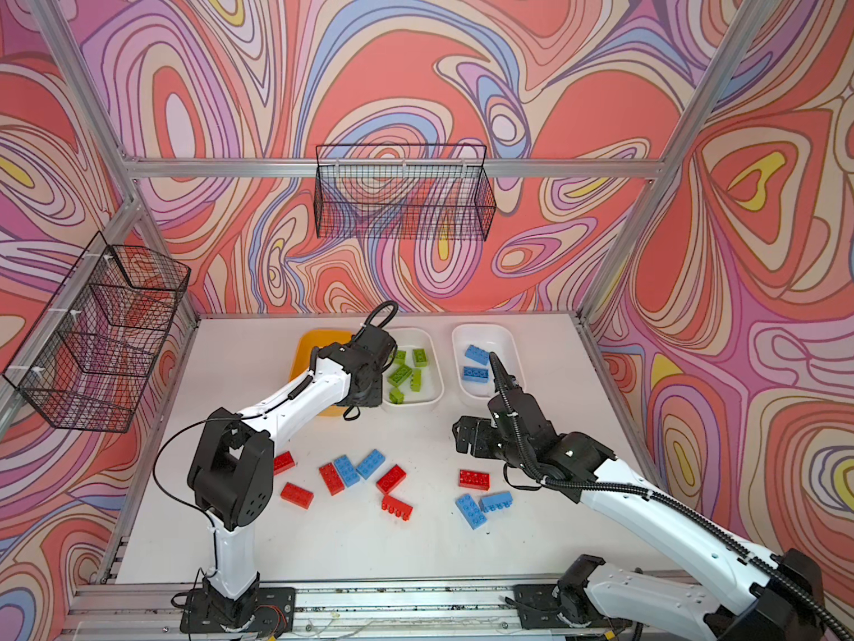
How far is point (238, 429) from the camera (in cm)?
52.5
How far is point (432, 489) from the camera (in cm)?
89.6
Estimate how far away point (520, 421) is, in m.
0.59
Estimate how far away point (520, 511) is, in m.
0.87
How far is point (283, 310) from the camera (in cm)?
127.1
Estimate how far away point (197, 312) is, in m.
1.27
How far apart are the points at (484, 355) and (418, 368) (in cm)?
18.5
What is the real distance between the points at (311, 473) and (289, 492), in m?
0.06
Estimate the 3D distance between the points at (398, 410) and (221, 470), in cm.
56.4
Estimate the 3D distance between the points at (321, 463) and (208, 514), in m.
0.41
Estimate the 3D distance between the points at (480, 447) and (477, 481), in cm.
22.8
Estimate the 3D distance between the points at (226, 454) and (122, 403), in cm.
33.8
